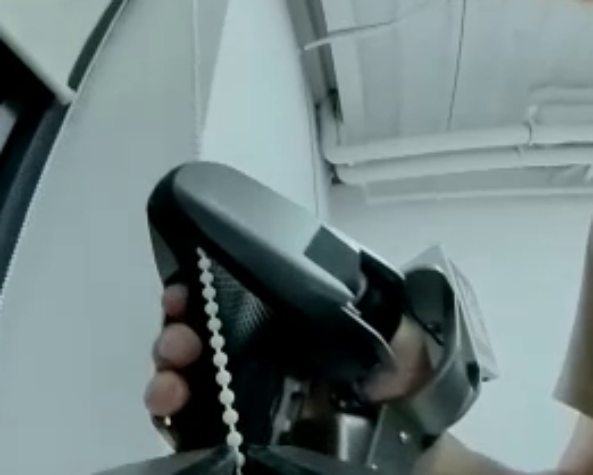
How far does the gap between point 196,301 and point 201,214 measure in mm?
38

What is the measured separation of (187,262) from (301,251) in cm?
4.5

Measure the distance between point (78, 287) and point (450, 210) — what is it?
2.025 meters

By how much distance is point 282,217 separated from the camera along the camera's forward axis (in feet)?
0.414

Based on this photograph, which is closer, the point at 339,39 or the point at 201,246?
the point at 201,246

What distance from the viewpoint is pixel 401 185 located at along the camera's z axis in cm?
198.1

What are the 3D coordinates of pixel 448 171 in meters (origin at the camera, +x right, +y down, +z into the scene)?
(0.769, -0.338, 1.713)

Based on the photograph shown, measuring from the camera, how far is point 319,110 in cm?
184.7

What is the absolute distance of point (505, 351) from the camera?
5.182ft

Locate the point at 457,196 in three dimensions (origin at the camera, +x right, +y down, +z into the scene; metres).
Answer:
(0.931, -0.245, 1.955)

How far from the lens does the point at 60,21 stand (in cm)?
39.8

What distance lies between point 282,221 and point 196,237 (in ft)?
0.104

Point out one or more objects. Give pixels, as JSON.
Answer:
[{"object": "chain", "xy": [219, 357]}]

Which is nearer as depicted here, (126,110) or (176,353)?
(176,353)

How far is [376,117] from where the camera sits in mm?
2000

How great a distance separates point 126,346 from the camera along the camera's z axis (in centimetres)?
23.8

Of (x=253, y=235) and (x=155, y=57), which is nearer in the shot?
(x=253, y=235)

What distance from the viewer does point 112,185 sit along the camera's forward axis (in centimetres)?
32.9
